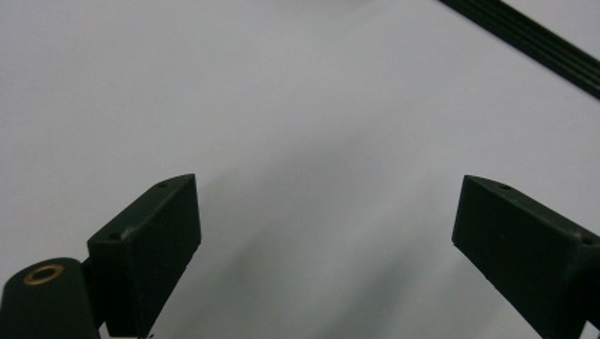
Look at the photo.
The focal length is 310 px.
Say the depth of pixel (x=262, y=157).
about 5.4 in
Say the depth of pixel (x=498, y=295).
about 4.7 in
Say the depth of pixel (x=399, y=215).
about 5.1 in
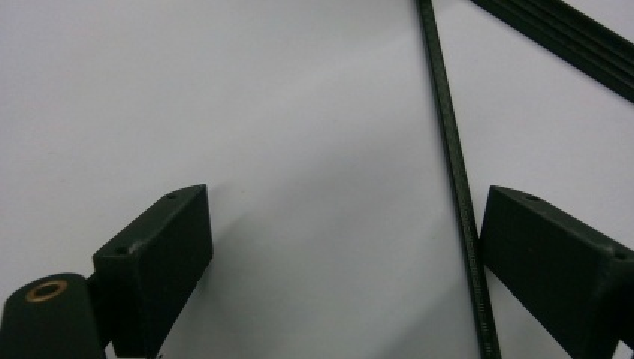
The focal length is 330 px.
Say the depth of pixel (x=21, y=142).
about 4.7 in
Say the depth of pixel (x=497, y=175).
about 4.4 in
Say the depth of pixel (x=437, y=340).
about 3.6 in
